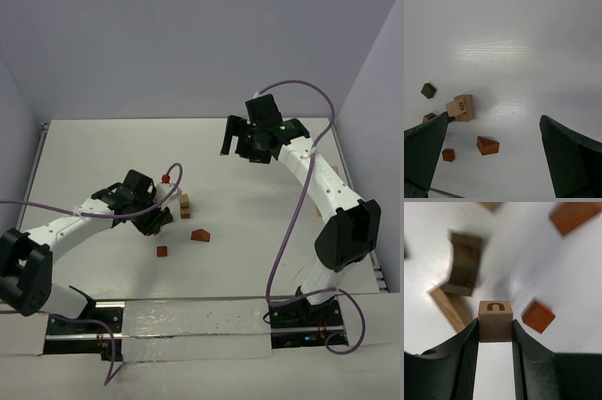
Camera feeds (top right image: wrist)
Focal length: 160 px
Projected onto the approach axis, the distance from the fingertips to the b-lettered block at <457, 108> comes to 0.119 m.
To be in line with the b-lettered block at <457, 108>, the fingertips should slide 0.083 m to the left.
